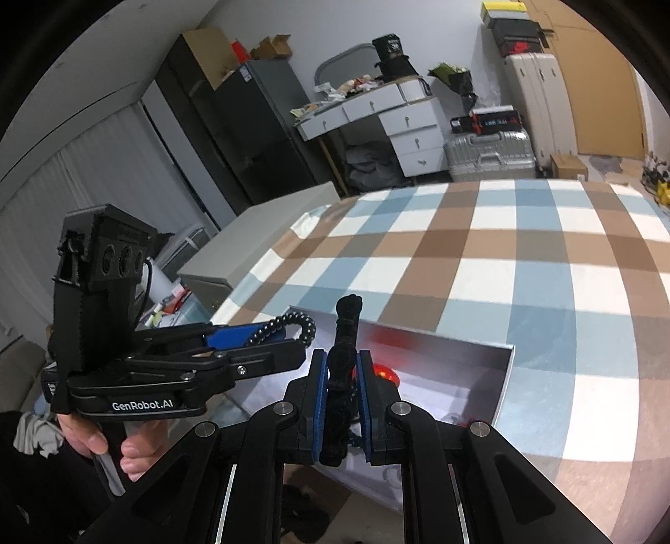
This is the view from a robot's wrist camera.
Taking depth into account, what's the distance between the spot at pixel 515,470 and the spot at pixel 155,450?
19.8 cm.
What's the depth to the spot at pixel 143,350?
13.3 cm.
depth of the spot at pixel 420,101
114.8 cm.
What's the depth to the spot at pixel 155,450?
11.6 cm.
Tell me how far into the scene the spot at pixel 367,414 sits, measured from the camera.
7.7 cm.
